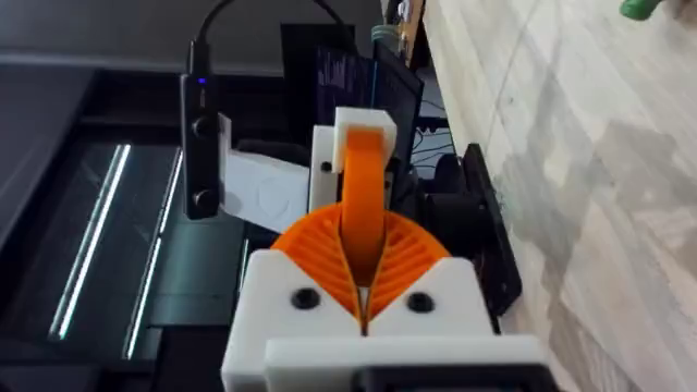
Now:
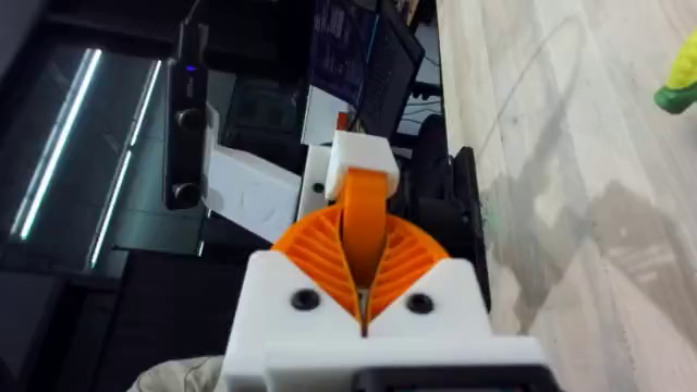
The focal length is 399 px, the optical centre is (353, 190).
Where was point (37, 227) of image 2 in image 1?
[75, 322]
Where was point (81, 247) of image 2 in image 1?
[117, 339]
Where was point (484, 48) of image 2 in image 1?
[472, 53]
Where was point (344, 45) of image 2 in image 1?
[349, 93]
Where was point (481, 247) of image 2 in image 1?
[502, 230]
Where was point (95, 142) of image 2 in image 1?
[126, 231]
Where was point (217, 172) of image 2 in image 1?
[232, 174]
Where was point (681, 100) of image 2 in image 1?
[646, 5]
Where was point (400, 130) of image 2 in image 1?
[416, 177]
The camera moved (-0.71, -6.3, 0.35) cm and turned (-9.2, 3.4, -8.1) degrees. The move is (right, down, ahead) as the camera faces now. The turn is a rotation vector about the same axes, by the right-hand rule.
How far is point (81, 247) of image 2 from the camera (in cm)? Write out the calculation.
Match in image 1: (117, 339)
Lens distortion: small
Without the rotation = (117, 339) rotated by (9.2, -3.4, 8.1) degrees = (80, 238)
Shift in y = 238 - 247 = -9 px, too small to triangulate
Depth by eye ≈ 260.2 cm
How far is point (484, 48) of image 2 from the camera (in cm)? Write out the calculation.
Match in image 1: (472, 53)
Lens distortion: small
Without the rotation = (472, 53) rotated by (9.2, -3.4, 8.1) degrees = (477, -2)
Shift in y = -2 - 48 = -50 px
Pixels from centre = -2 - 190 = -192 px
Depth = (focal length · move down - pixels from centre · move ahead) / shift = (399 · (-6.3) - (-192) · 0.35) / (-50) = (-2513.7 - (-67.2)) / (-50) = -2446.5 / (-50) = 48.9 cm
